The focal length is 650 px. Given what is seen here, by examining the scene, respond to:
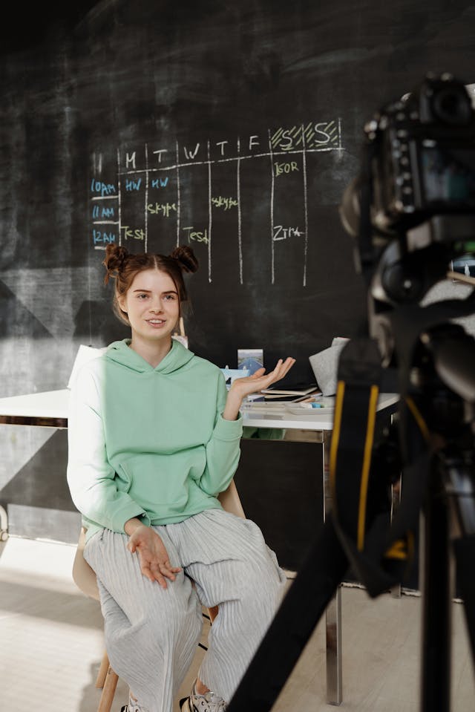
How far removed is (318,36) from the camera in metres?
2.49

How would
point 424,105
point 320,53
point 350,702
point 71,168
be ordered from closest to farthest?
point 424,105 < point 350,702 < point 320,53 < point 71,168

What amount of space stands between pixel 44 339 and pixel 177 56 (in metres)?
1.43

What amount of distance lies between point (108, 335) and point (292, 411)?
133 centimetres

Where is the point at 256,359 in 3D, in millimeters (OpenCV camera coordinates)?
(76, 15, 2598)

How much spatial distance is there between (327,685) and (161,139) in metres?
2.21

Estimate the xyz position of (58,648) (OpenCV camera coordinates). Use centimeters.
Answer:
(-55, 90, 201)

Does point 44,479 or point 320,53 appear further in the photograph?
point 44,479

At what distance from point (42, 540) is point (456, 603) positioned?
1.99 meters

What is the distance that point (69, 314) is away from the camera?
307 cm

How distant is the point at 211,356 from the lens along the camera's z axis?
2.75 meters

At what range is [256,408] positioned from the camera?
2.06 metres

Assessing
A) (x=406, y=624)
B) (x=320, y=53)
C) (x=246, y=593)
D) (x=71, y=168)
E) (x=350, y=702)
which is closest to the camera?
(x=246, y=593)

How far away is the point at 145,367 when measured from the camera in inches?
66.0

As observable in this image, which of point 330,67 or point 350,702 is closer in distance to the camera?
point 350,702

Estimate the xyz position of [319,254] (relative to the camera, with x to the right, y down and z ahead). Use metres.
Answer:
(0.32, -0.40, 2.53)

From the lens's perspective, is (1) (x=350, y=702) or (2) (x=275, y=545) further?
(2) (x=275, y=545)

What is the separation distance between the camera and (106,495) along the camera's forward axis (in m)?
1.48

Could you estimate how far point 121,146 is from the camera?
2.93m

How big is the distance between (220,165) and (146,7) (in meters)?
0.82

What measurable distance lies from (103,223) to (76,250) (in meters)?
0.20

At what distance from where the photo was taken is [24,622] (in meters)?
2.19

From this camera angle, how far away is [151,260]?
172 cm
